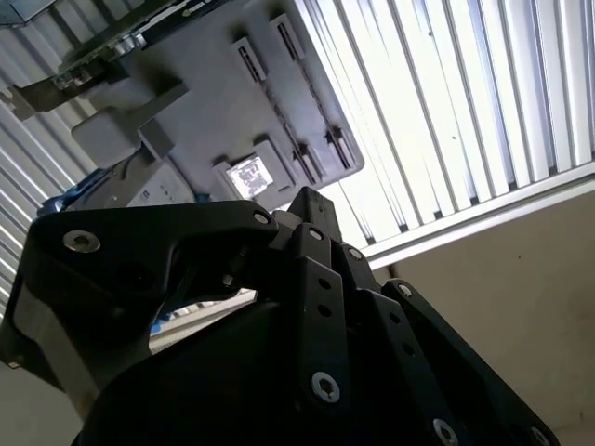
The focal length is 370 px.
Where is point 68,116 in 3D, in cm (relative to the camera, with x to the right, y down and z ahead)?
(-22.0, -10.2, 35.2)

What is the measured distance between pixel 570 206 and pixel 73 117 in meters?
0.526

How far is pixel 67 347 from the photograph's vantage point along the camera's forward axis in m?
0.069

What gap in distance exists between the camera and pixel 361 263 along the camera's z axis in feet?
0.389

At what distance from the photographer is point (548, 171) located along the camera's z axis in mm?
372

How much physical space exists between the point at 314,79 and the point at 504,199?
239 mm

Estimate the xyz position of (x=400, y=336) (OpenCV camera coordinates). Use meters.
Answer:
(0.023, 0.026, 0.083)

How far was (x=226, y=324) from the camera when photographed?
76mm

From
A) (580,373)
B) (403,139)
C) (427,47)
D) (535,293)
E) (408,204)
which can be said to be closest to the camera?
(427,47)

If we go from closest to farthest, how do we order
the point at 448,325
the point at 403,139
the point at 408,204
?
1. the point at 448,325
2. the point at 403,139
3. the point at 408,204

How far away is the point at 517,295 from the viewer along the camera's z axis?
475 mm

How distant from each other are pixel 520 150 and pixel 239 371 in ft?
1.270

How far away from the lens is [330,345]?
7.3cm

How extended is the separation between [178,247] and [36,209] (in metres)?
0.411

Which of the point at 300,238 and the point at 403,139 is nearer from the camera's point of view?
the point at 300,238

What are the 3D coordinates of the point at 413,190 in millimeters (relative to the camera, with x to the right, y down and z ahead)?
(123, -34, 386)

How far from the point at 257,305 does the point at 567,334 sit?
590 millimetres

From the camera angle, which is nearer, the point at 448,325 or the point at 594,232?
the point at 448,325

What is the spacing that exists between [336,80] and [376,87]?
3.8 cm

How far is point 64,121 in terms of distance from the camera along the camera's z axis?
355 millimetres

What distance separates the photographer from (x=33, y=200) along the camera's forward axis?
401 millimetres

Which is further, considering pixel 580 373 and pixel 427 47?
pixel 580 373

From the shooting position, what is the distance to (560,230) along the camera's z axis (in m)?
0.419
